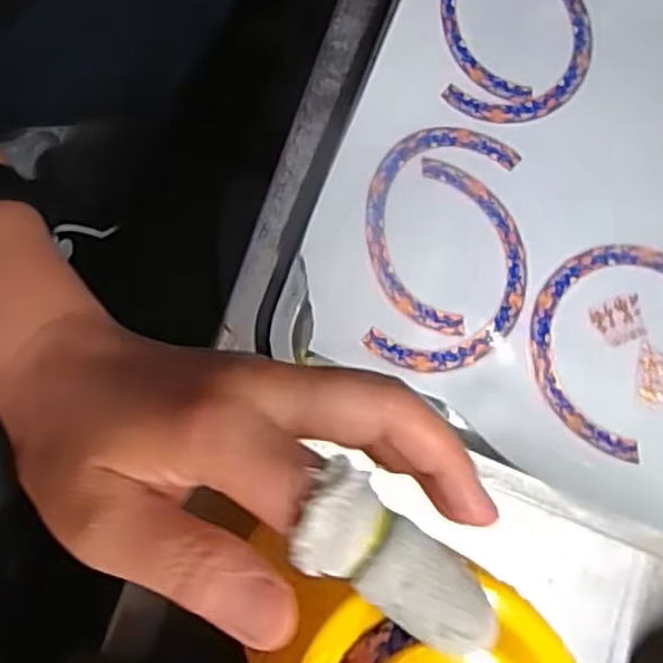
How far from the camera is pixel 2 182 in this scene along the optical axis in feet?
0.94

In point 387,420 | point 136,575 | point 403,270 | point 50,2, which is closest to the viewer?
point 136,575

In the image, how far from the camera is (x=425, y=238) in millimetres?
402

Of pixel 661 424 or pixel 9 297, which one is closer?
pixel 9 297

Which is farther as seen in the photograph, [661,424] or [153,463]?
[661,424]

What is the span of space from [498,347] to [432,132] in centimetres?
12.1

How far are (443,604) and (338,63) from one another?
29.1cm

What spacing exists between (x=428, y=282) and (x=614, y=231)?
0.373 feet

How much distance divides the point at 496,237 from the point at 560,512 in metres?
0.14

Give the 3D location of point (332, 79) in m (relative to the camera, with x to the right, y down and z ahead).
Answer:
(0.001, -0.142, 0.402)

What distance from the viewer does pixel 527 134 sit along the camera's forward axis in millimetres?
428

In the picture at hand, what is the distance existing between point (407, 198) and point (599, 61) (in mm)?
152

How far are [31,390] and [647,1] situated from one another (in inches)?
16.35

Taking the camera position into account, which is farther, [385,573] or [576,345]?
[576,345]

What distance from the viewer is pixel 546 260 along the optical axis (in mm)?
423

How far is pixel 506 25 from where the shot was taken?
428 mm

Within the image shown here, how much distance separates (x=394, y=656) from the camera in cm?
22.0

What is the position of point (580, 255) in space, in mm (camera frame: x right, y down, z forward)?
(135, -45, 428)

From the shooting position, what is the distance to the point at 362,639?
0.23 metres

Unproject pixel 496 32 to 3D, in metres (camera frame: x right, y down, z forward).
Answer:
(0.096, -0.176, 0.426)

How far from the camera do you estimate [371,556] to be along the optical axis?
21.4 centimetres

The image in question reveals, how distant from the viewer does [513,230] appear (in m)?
0.42

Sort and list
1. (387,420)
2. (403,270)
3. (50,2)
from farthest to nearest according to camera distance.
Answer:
(50,2)
(403,270)
(387,420)
